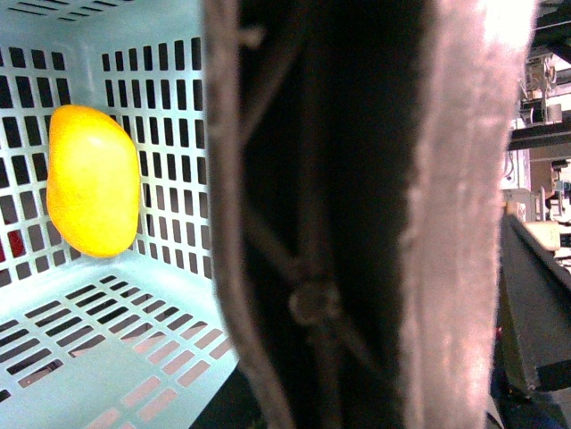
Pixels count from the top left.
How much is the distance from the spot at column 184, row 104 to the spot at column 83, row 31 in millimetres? Close to 94 mm.
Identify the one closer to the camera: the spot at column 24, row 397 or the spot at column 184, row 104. Should be the spot at column 24, row 397.
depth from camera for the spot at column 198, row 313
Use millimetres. 265 mm from the camera.
